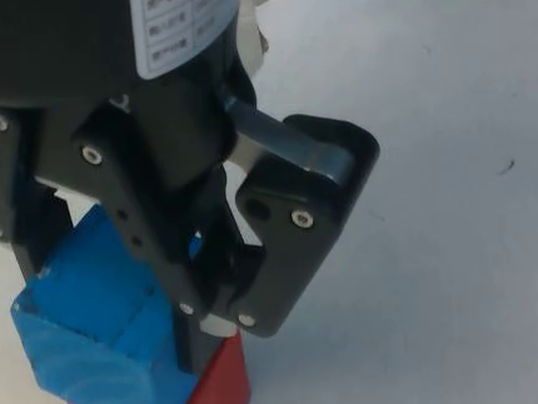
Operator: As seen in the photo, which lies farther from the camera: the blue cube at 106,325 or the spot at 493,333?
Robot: the spot at 493,333
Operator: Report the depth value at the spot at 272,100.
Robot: approximately 47.8 centimeters
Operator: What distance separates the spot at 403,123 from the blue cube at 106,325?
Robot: approximately 27.9 centimeters
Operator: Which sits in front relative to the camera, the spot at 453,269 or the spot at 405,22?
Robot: the spot at 453,269
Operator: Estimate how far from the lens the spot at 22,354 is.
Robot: approximately 34.3 centimeters
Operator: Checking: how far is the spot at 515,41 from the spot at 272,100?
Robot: approximately 16.3 centimeters
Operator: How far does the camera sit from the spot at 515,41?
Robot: approximately 50.6 centimeters
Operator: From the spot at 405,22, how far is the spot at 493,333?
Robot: approximately 26.8 centimeters
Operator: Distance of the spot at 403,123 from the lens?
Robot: approximately 45.1 centimeters
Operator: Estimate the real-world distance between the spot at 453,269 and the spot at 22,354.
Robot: approximately 20.3 centimeters
